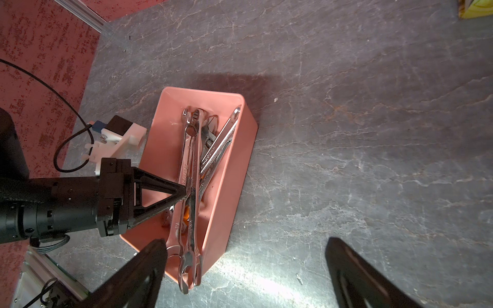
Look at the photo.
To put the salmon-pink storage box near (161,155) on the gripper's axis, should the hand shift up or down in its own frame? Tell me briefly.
It's down in the gripper's frame.
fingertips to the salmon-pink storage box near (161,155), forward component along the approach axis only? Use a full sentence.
Along the tool axis, the salmon-pink storage box sits beyond the tool tip by 8.4 in.
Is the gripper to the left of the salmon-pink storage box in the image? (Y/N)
N
